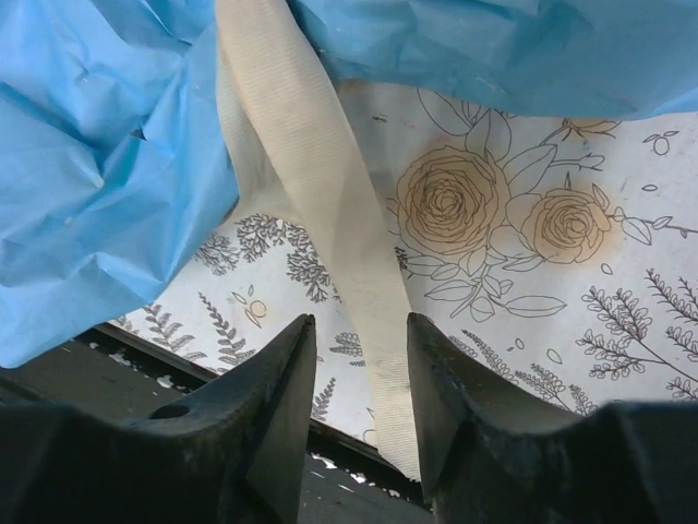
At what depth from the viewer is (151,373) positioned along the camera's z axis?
22.3 centimetres

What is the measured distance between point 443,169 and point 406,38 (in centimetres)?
5.6

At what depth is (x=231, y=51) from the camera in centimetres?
12.0

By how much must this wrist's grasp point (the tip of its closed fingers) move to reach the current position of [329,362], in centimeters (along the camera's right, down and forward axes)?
(-1.2, 2.2, 4.7)

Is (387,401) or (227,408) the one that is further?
(387,401)

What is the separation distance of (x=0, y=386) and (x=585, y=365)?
0.283 meters

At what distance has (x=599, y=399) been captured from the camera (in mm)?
169

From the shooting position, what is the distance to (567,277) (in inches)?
6.46

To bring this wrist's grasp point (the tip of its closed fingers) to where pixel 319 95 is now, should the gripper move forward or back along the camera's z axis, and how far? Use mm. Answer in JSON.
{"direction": "back", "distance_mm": 24}

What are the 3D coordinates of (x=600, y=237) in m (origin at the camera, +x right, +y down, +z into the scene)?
(0.086, -0.008, 0.158)

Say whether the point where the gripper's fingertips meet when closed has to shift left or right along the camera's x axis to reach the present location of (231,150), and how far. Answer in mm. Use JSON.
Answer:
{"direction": "left", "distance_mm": 36}

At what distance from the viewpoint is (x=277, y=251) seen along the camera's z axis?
0.630 ft

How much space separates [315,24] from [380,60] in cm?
2.0

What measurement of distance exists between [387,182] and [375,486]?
0.425ft

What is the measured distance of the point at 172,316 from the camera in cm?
21.3

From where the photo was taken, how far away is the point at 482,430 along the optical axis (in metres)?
0.060

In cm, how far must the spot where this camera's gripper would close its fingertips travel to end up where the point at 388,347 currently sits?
4.1

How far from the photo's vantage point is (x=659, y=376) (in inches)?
6.38

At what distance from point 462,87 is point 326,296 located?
0.304 feet

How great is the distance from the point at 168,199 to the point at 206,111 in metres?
0.036

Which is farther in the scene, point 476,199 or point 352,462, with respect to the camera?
point 352,462

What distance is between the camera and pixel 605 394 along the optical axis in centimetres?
16.9

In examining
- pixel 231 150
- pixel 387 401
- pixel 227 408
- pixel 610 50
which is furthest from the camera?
pixel 387 401

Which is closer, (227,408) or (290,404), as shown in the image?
(227,408)

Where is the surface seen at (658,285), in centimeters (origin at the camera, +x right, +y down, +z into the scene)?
(10.6, 0.8, 15.6)

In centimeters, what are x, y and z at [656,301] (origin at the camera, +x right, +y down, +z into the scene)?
(10.6, 1.4, 15.8)

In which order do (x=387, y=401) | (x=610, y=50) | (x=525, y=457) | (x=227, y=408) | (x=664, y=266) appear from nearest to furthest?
1. (x=525, y=457)
2. (x=227, y=408)
3. (x=610, y=50)
4. (x=664, y=266)
5. (x=387, y=401)
